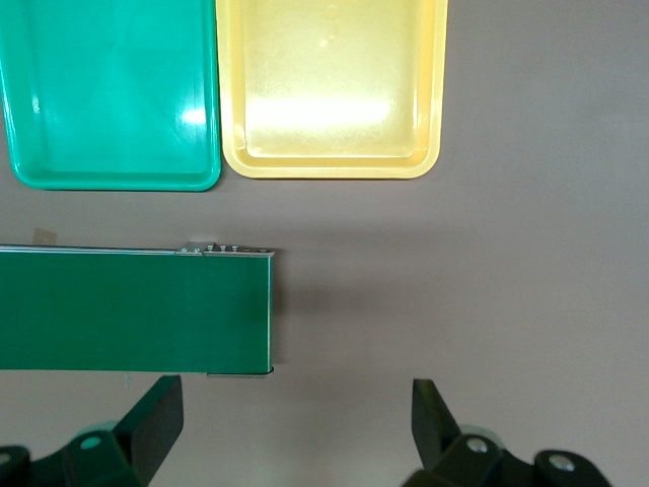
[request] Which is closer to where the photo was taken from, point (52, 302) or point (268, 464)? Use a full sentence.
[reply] Between point (52, 302) and point (268, 464), the lens is nearest to point (52, 302).
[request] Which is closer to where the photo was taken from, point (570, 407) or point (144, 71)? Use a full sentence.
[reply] Between point (570, 407) and point (144, 71), the lens is nearest to point (144, 71).
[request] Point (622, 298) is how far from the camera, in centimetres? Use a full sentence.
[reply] Looking through the camera, point (622, 298) is about 55.9 cm away.
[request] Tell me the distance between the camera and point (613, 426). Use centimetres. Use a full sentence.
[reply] The camera sees point (613, 426) at a depth of 60.2 cm.
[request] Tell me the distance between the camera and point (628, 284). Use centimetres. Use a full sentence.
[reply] From the lens, point (628, 284) is about 55.5 cm away.
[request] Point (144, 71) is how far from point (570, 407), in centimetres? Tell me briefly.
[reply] Straight-line distance, point (570, 407) to point (144, 71): 76.2 cm.
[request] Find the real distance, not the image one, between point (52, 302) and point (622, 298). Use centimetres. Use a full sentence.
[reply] Measured point to point, point (52, 302) and point (622, 298) are 75.7 cm apart.
